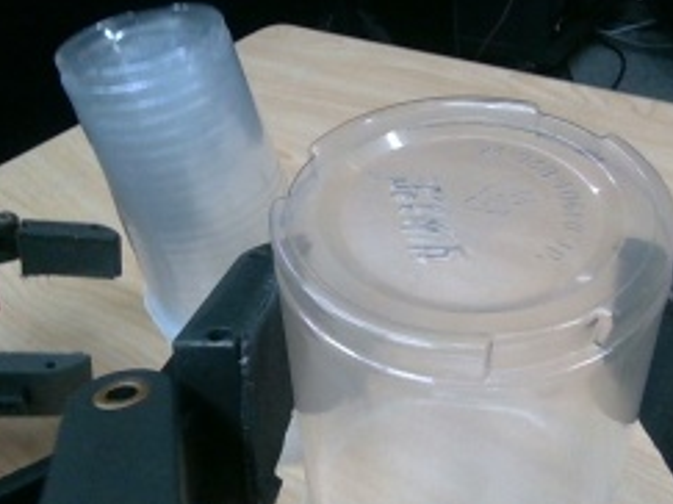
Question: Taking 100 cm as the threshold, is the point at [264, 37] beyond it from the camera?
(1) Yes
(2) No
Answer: 2

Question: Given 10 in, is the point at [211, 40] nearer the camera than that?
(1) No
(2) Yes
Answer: 2

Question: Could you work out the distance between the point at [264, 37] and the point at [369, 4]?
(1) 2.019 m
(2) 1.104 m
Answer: 2

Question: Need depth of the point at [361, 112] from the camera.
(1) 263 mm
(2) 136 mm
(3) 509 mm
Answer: 3

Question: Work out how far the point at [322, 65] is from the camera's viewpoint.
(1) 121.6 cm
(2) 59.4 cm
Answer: 2

